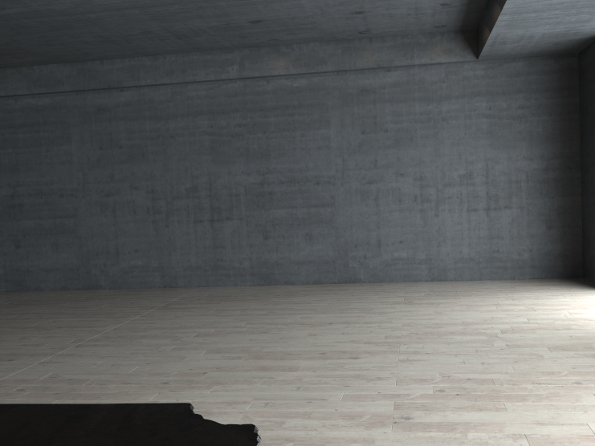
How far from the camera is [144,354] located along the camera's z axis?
7.67 meters

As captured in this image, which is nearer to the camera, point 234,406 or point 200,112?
point 234,406

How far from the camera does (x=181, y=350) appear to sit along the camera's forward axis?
7.84 m

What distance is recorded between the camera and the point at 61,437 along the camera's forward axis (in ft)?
7.34

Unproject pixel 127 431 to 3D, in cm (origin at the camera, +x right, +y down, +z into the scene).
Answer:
(-55, 67, 227)

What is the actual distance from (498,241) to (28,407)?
10867 millimetres

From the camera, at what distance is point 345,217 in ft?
42.3

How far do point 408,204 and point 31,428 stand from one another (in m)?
10.8

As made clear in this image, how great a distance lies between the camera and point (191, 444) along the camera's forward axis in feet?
6.95

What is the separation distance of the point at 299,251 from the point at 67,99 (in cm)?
534

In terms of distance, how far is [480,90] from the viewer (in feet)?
40.7

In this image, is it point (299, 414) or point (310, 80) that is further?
point (310, 80)

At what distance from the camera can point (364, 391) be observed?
5.90 metres

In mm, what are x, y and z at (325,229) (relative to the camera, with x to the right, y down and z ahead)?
(511, 111, 12958)

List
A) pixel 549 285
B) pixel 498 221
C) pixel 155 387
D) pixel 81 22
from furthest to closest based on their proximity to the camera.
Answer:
1. pixel 498 221
2. pixel 549 285
3. pixel 81 22
4. pixel 155 387

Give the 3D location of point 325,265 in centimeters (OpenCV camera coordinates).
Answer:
(51, 79, 1299)

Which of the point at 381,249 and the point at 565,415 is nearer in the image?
the point at 565,415

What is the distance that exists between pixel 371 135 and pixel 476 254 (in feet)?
9.20

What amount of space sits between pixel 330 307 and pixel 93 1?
5.31 metres

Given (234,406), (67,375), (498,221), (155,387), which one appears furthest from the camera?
(498,221)

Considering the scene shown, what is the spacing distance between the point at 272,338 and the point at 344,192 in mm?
5093

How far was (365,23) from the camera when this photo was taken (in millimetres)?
11445

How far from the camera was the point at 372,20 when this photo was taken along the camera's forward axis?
11.3m
